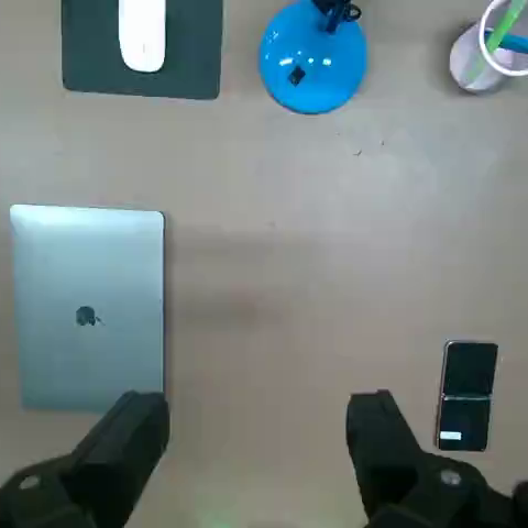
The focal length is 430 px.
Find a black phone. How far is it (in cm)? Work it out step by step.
Position in the image: (470, 362)
Endpoints: (440, 393), (491, 399)
Span in the image = sqrt((491 - 440)^2 + (399 - 393)^2) = 51 px
Actual span: about 7.6 cm
Distance = focal length * actual span / span in the image = 430 * 7.6 / 51 = 64.1 cm
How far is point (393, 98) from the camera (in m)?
0.559
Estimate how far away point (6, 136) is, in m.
0.571
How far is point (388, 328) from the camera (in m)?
0.613
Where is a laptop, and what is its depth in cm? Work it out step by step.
Position in the image: (88, 264)
Endpoints: (86, 409), (87, 208)
Span in the image = sqrt((87 - 86)^2 + (409 - 208)^2) = 201 px
Actual span: about 29.8 cm
Distance = focal length * actual span / span in the image = 430 * 29.8 / 201 = 63.8 cm
